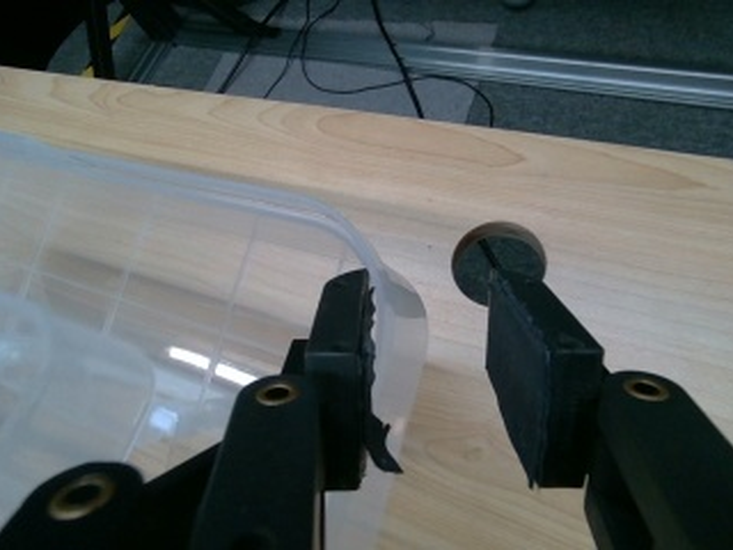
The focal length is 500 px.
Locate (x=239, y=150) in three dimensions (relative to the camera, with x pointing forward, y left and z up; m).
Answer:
(0.348, 0.087, 0.086)

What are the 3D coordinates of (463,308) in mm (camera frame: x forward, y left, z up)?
(261, -52, -17)

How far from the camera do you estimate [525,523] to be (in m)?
0.217

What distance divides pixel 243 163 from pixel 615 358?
257mm

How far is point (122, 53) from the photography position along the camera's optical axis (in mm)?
1514

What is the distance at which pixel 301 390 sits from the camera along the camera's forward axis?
7.0cm

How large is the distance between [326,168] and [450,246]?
0.099 metres

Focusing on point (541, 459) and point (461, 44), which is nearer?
point (541, 459)

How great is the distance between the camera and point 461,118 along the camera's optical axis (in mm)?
1115

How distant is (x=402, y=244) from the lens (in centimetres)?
28.6

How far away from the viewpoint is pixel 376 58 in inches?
48.96

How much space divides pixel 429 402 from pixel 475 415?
0.076ft

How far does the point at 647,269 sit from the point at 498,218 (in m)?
0.080

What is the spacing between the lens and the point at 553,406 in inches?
2.81

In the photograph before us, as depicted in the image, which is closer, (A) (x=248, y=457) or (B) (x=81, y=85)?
(A) (x=248, y=457)

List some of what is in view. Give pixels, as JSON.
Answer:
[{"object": "clear plastic box", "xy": [136, 301]}]

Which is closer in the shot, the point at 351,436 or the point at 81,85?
the point at 351,436

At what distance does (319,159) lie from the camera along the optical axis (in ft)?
1.068
